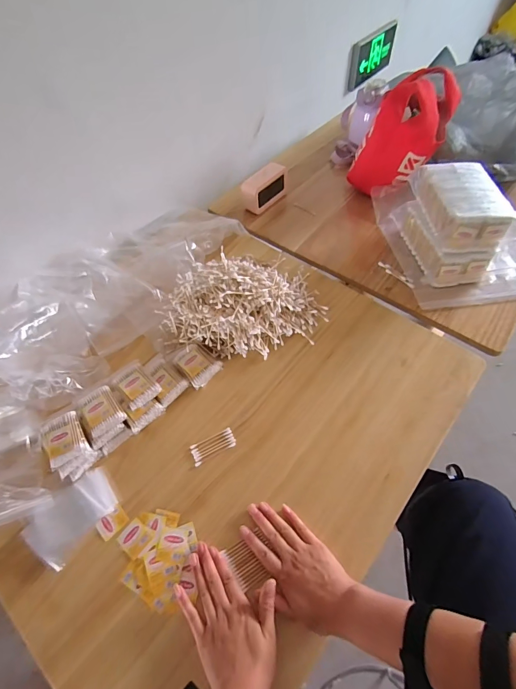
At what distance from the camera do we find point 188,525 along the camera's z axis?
0.534 meters

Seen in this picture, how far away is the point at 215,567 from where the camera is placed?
487 millimetres

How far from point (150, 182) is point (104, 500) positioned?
664 mm

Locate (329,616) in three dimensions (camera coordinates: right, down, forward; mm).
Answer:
(84, 320, 416)

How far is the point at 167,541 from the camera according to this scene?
20.40 inches

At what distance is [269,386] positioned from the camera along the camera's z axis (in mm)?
640

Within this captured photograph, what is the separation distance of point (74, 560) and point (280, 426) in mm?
366

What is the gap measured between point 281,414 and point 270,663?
0.321 m

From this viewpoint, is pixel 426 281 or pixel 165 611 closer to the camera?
pixel 165 611

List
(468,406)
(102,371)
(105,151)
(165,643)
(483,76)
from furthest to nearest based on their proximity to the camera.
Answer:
(468,406) → (483,76) → (105,151) → (102,371) → (165,643)

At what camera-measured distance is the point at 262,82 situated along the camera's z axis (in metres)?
1.010

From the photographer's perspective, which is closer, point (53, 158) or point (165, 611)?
point (165, 611)

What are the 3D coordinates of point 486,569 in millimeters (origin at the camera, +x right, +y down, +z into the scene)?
(304, 299, 471)

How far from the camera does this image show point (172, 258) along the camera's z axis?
29.92 inches

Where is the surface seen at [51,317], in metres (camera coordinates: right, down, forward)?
(-0.397, -0.052, 0.679)

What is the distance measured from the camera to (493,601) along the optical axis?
45.4 cm

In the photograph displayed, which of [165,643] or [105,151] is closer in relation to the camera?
[165,643]

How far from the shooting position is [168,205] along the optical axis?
87.1cm

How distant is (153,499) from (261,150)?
109.8 cm

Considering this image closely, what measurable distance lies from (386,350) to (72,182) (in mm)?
709

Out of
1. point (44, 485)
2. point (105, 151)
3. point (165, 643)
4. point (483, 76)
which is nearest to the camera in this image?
point (165, 643)

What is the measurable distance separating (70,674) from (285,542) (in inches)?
12.35

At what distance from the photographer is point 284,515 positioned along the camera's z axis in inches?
20.57
